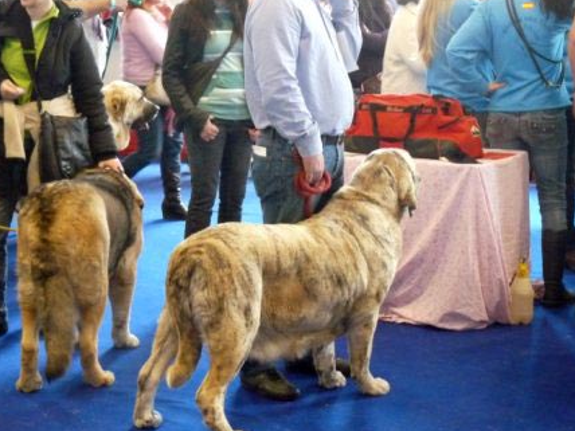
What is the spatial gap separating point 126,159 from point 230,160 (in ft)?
6.05

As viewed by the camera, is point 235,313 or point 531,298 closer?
point 235,313

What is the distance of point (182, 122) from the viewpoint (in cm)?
428

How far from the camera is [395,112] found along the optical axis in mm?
4091

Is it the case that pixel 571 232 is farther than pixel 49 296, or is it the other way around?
pixel 571 232

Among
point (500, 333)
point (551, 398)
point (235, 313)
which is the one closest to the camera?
point (235, 313)

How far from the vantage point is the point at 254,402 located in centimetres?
333

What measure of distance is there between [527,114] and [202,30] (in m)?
1.53

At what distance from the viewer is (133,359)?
378cm

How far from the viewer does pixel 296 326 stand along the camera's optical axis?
306 centimetres

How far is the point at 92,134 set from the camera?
3.81m

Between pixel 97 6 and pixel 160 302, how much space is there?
146cm

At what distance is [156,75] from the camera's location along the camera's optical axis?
5944mm

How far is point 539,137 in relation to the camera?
4.18 meters

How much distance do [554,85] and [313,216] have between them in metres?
1.53

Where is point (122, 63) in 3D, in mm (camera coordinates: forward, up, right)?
(6008, 974, -1055)

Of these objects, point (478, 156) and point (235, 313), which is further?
point (478, 156)

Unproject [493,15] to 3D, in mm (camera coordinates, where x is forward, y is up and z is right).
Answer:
(4207, 914, 941)

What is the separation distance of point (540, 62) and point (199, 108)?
157cm

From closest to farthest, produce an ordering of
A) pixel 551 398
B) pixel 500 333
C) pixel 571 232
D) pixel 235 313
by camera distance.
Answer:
pixel 235 313
pixel 551 398
pixel 500 333
pixel 571 232

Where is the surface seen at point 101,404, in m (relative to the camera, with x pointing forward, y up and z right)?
(3.31, -0.67, -0.65)

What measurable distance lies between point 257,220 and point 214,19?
220 centimetres

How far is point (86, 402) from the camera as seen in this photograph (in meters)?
3.33
